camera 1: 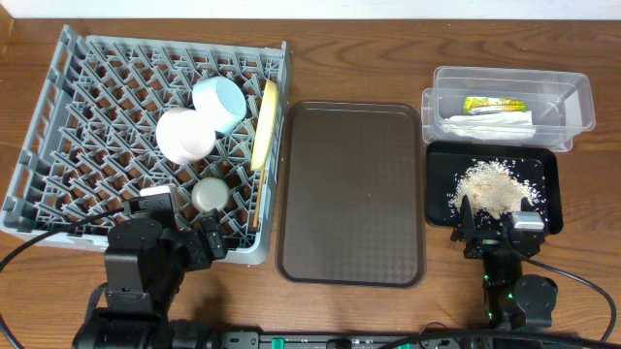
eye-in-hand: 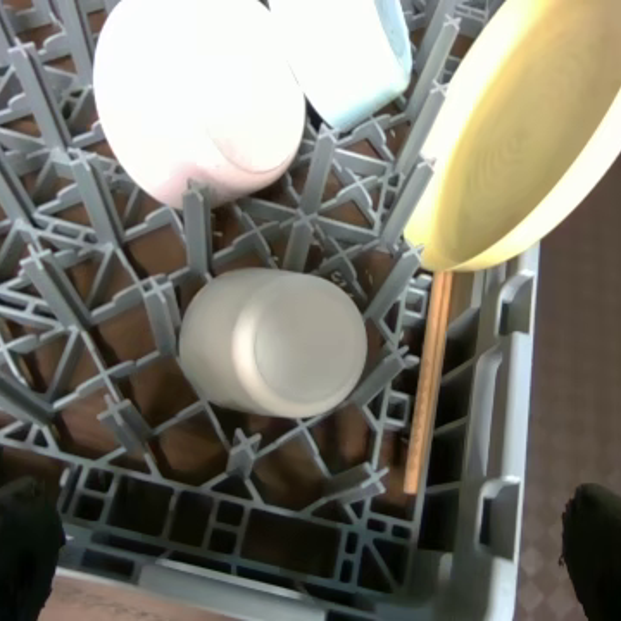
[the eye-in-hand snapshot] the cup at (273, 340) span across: 57 millimeters
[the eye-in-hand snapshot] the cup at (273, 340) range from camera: 216 millimeters
